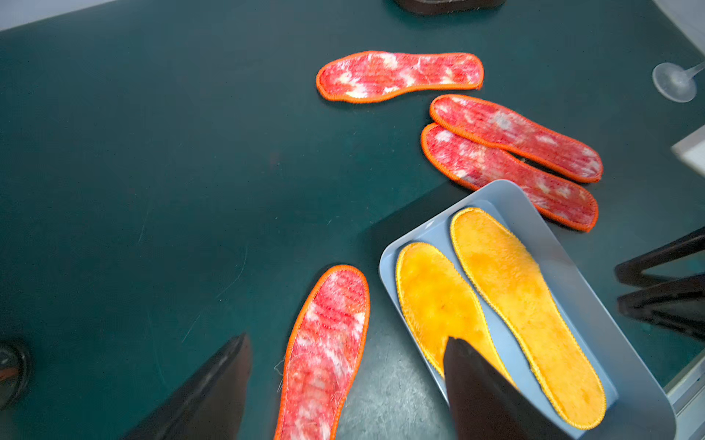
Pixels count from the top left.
> How long is the red-and-white insole at <478, 120>, as best you can tell? (Unit: centimeters)
24.1 cm
